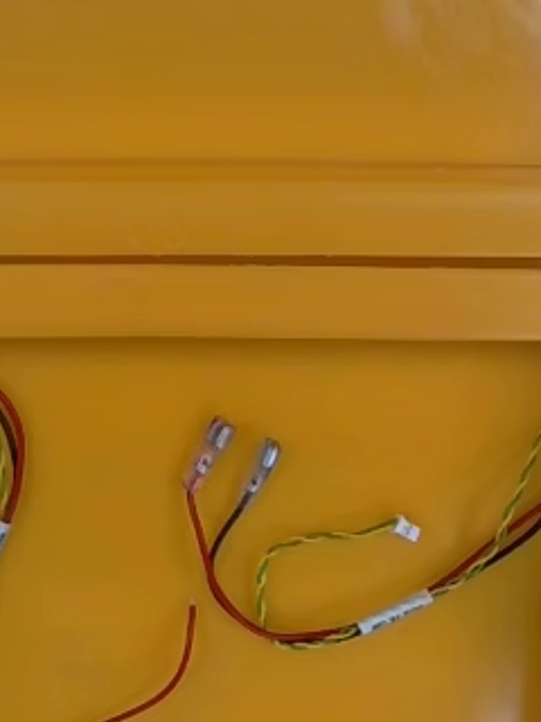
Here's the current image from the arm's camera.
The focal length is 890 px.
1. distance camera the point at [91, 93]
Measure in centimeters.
It's 23.6 centimeters away.
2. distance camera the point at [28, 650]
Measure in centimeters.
It's 26.3 centimeters away.
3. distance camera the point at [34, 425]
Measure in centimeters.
It's 25.0 centimeters away.
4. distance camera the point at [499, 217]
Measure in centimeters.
It's 18.8 centimeters away.
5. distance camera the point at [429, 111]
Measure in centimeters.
It's 24.6 centimeters away.
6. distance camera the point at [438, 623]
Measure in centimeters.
It's 27.5 centimeters away.
